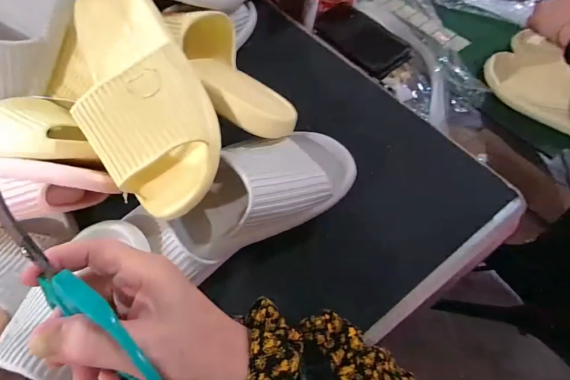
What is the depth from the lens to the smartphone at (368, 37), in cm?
54.9
